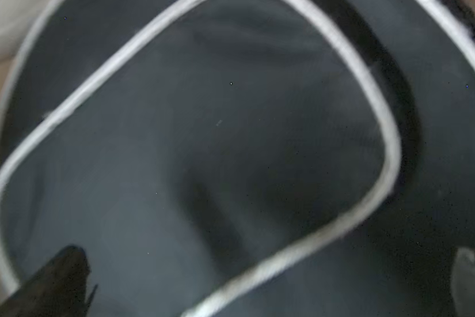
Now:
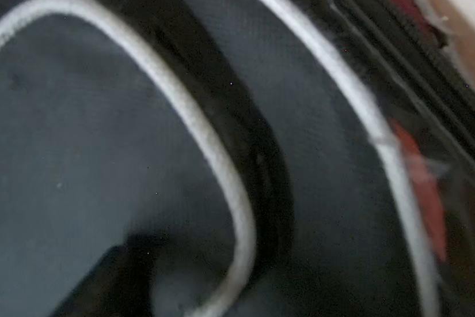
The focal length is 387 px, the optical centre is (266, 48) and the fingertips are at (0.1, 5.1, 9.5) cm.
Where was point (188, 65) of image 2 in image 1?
[352, 34]
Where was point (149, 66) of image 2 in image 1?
[332, 34]
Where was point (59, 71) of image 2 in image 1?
[235, 31]
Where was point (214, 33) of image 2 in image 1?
[363, 12]
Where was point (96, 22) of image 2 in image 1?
out of view
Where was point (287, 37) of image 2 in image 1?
[426, 20]
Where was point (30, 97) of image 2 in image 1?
[205, 48]
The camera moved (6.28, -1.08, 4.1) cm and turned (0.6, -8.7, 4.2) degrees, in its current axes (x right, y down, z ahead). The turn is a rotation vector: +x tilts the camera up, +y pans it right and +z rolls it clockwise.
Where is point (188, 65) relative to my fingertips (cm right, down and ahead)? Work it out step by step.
Same point in image 1: (352, 34)
Lens distortion: small
Without the rotation = (352, 34) rotated by (-0.6, 8.7, -4.2) degrees = (415, 29)
Disparity in x = 415 − 188 = 227 px
Pixels from centre = 415 − 266 = 149 px
Depth = (focal length × move right − pixels from centre × move ahead) ÷ disparity = (387 × 6.28 − 149 × 4.1) ÷ 227 = (2430.36 − 610.9) ÷ 227 = 1819.46 ÷ 227 = 8.0 cm
Right of the camera = (x − centre x) × depth ÷ focal length = (188 − 266) × 8.0 ÷ 387 = -1.6 cm
Down from the camera = (y − centre y) × depth ÷ focal length = (65 − 48) × 8.0 ÷ 387 = 0.4 cm
Offset = (right, down, depth) − fingertips = (-1.6, 0.4, 8.0) − (0.1, 5.1, 9.5) = (-1.7, -4.7, -1.5) cm
Would the fingertips close on that exact spot? no
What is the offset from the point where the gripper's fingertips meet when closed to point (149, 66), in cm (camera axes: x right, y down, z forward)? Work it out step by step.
Same point in image 1: (332, 34)
Lens distortion: small
Without the rotation = (332, 34) rotated by (-0.6, 8.7, -4.2) degrees = (393, 30)
Disparity in x = 393 − 149 = 244 px
Pixels from centre = 393 − 266 = 127 px
Depth = (focal length × move right − pixels from centre × move ahead) ÷ disparity = (387 × 6.28 − 127 × 4.1) ÷ 244 = (2430.36 − 520.7) ÷ 244 = 1909.66 ÷ 244 = 7.8 cm
Right of the camera = (x − centre x) × depth ÷ focal length = (149 − 266) × 7.8 ÷ 387 = -2.4 cm
Down from the camera = (y − centre y) × depth ÷ focal length = (66 − 48) × 7.8 ÷ 387 = 0.4 cm
Offset = (right, down, depth) − fingertips = (-2.4, 0.4, 7.8) − (0.1, 5.1, 9.5) = (-2.5, -4.7, -1.7) cm
Would the fingertips close on that exact spot? no
